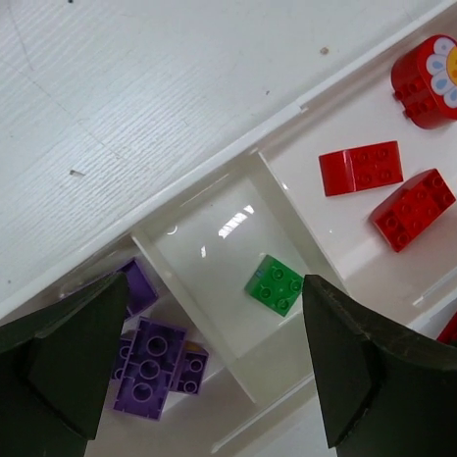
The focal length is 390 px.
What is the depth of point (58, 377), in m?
0.092
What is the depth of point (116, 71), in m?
0.268
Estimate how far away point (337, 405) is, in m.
0.103
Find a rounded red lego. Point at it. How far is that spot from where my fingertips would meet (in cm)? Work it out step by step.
Where the fingertips would meet: pixel (213, 282), depth: about 14.9 cm
Rounded red lego: pixel (435, 83), depth: about 27.1 cm
Ahead = object depth - fingertip depth = 27.1 - 14.9 = 12.2 cm
Right of the fingertips: about 15.4 cm
Down from the fingertips: about -12.7 cm
Total distance = sqrt(ahead^2 + right^2 + down^2) = sqrt(12.2^2 + 15.4^2 + (-12.7)^2) = 23.4 cm
